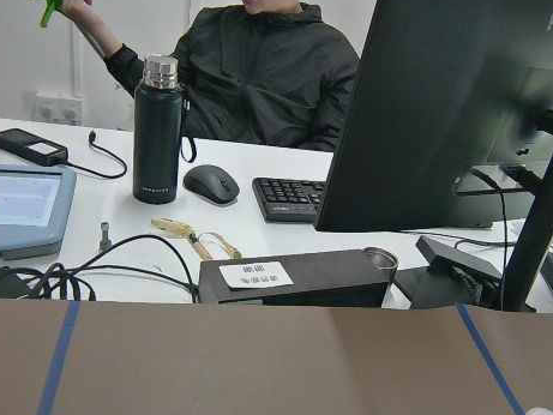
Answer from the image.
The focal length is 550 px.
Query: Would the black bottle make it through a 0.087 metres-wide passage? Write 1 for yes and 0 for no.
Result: 1
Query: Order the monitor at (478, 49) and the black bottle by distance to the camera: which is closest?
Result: the monitor
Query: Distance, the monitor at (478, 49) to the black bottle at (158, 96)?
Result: 0.463 metres
